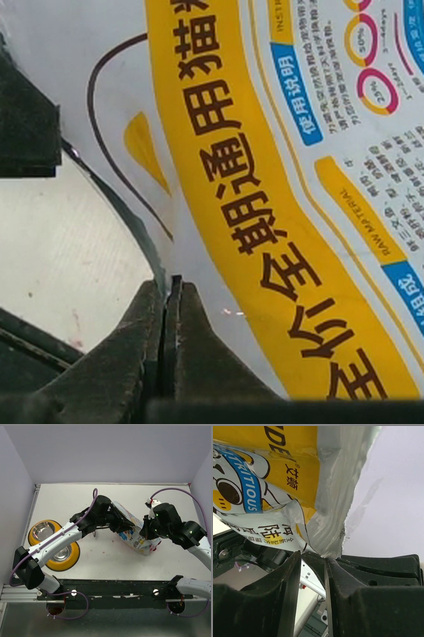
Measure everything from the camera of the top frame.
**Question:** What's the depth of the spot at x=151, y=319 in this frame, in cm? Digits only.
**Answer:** 11.5

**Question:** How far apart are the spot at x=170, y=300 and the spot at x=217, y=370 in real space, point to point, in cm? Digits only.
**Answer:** 4.2

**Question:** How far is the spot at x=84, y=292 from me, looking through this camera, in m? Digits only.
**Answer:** 0.428

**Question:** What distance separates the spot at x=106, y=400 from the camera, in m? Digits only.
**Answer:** 0.077

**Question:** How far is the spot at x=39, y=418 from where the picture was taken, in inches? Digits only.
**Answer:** 1.5

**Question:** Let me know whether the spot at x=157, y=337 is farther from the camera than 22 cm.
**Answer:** no

